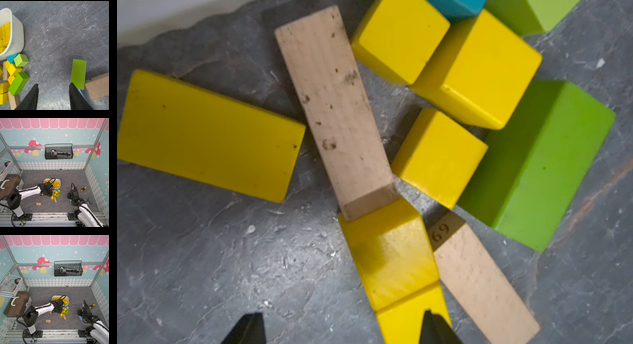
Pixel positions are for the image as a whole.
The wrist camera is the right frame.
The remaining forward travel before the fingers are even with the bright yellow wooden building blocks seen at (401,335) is two centimetres.
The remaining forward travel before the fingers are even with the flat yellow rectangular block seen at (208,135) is four centimetres.
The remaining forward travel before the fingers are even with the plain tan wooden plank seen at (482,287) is four centimetres.
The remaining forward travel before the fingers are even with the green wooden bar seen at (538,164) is five centimetres.
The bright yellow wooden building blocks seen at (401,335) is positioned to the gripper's right.
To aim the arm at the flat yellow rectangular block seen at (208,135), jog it five centimetres to the left and four centimetres up.
